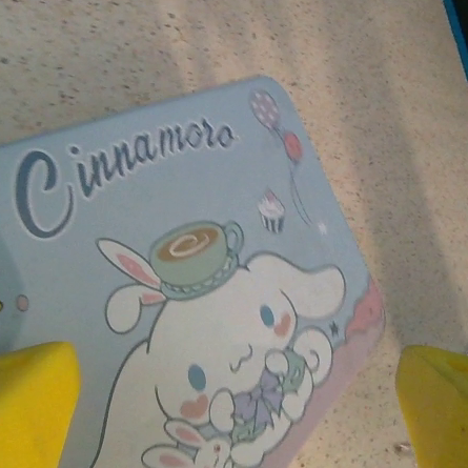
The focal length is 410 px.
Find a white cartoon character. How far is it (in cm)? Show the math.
Location: (222, 362)
Endpoints: (218, 432), (222, 226)
Size in pixels = √((222 - 218)² + (432 - 226)²) = 206 px
Actual size ≈ 6.4 cm
Depth = focal length × actual size / size in pixels = 410 × 6.4 / 206 = 12.7 cm
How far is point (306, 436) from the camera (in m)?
0.141
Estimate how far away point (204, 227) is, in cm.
13.5
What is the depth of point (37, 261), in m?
0.101
